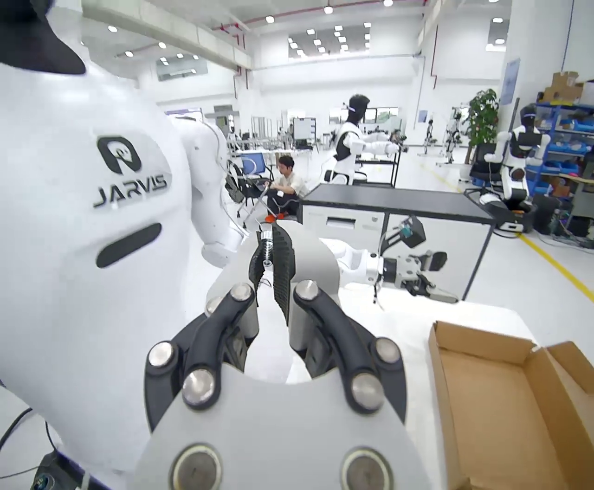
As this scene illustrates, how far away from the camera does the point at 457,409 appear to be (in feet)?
1.287

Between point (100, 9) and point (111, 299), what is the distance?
20.119 feet

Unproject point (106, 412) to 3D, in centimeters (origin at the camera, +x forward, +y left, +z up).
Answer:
(23.9, 20.4, -20.1)

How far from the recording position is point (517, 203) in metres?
2.771

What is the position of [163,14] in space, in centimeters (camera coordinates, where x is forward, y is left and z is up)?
(458.6, 269.9, 490.3)

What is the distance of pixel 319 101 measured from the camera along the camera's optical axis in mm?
6427

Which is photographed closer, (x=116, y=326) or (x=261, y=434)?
(x=261, y=434)

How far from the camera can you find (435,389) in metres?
0.434

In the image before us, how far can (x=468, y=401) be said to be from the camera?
1.330 ft

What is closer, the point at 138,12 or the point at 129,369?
the point at 129,369

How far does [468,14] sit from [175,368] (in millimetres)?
7968

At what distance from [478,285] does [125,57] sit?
923.7 centimetres

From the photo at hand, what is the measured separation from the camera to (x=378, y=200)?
3.311 feet

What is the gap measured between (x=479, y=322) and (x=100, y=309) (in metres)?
0.828

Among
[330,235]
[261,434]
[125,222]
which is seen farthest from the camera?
[330,235]

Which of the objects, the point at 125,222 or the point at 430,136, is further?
the point at 430,136

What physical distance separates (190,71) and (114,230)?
8051 millimetres

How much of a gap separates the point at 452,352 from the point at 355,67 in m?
7.396

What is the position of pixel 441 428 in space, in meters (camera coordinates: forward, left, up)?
(0.370, -0.279, -0.345)

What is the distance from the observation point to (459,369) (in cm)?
46.6

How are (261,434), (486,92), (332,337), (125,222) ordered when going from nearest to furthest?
(261,434) < (332,337) < (125,222) < (486,92)

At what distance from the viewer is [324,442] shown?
48 mm

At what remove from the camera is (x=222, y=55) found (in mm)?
5973
